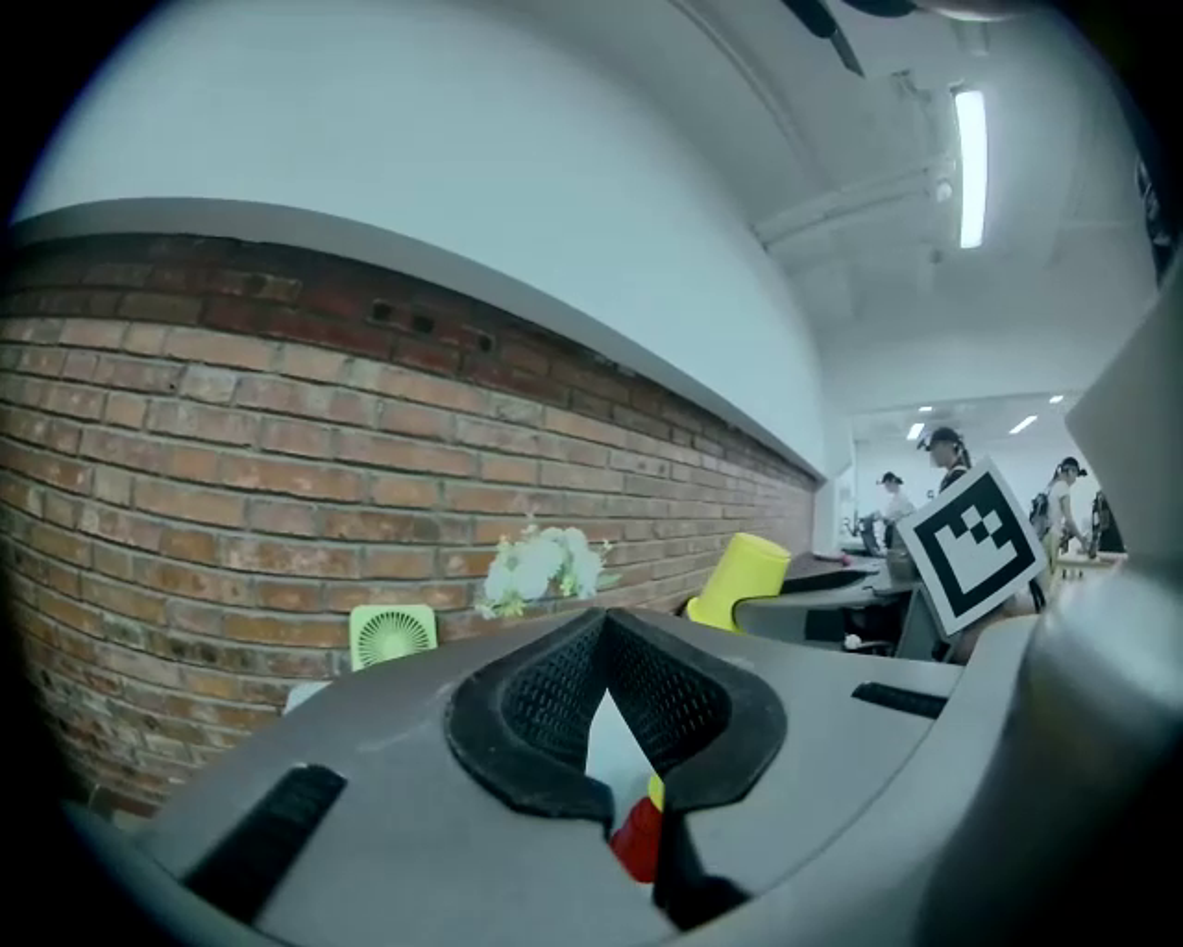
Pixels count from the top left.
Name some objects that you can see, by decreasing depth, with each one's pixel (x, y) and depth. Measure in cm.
white flower bouquet: [524, 570], 32.3 cm
green fan: [378, 633], 32.0 cm
yellow bucket: [749, 566], 18.5 cm

